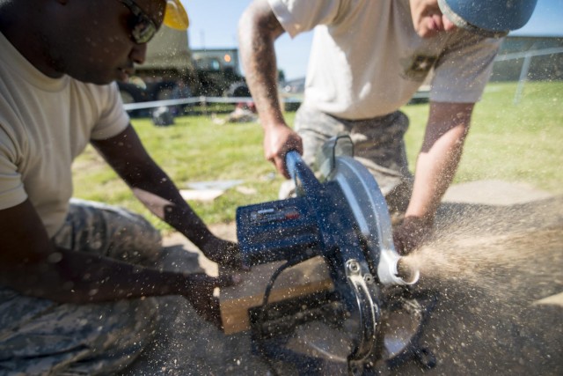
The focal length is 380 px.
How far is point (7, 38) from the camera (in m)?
0.883
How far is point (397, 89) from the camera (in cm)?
124.3
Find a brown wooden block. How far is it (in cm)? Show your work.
Position in the image: (280, 291)
Edge pixels: (221, 310), (326, 267)
Span in the image = √((326 - 221)² + (310 - 267)²) = 113 px
Real span ≈ 29.2 cm
Depth = focal length × real span / span in the image = 380 × 29.2 / 113 = 98.2 cm
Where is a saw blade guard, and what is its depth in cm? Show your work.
Position in the image: (371, 218)
Edge pixels: (342, 156), (401, 284)
Span in the image = √((401 - 342)² + (284 - 156)²) = 141 px
Real span ≈ 29.6 cm
Depth = focal length × real span / span in the image = 380 × 29.6 / 141 = 79.8 cm
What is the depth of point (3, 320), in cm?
86.1
